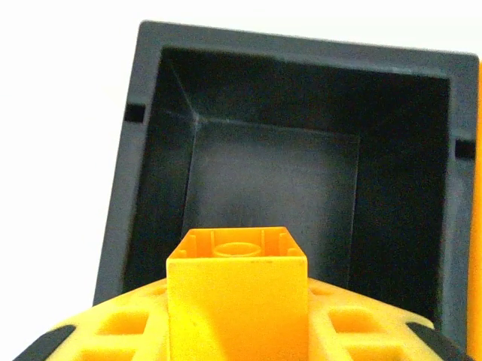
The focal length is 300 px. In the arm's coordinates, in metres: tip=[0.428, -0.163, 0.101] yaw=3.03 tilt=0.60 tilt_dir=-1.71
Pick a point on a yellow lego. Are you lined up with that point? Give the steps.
Yellow lego: pixel (236, 294)
Where the gripper would land, going straight down: (239, 293)
Gap right in the image ~ -0.001 m
Gap up in the image ~ 0.007 m
Image right, in the arm's axes = (cos(yaw), sin(yaw)) = (cos(3.03), sin(3.03)) = (-0.994, 0.111)
Image up, in the arm's axes = (-sin(yaw), cos(yaw)) = (-0.111, -0.994)
Move = gap right * image right + gap up * image up = -0.001 * (-0.994, 0.111) + 0.007 * (-0.111, -0.994) = (0.000, -0.007) m
Goal = tip + move = (0.428, -0.163) + (0.000, -0.007) = (0.428, -0.170) m
Length of the move = sqrt(0.000**2 + (-0.007)**2) = 0.007 m
Lined up (within 0.02 m)? 0.007 < 0.02, so yes
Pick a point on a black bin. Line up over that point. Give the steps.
Black bin: pixel (301, 47)
Where the gripper would land, going straight down: (239, 293)
Gap right in the image ~ 0.023 m
Gap up in the image ~ 0.083 m
Image right, in the arm's axes = (cos(yaw), sin(yaw)) = (cos(3.03), sin(3.03)) = (-0.994, 0.111)
Image up, in the arm's axes = (-sin(yaw), cos(yaw)) = (-0.111, -0.994)
Move = gap right * image right + gap up * image up = 0.023 * (-0.994, 0.111) + 0.083 * (-0.111, -0.994) = (-0.032, -0.080) m
Goal = tip + move = (0.428, -0.163) + (-0.032, -0.080) = (0.396, -0.243) m
Length of the move = sqrt((-0.032)**2 + (-0.080)**2) = 0.086 m
Lined up already (within 0.02 m)? 0.086 >= 0.02, so no
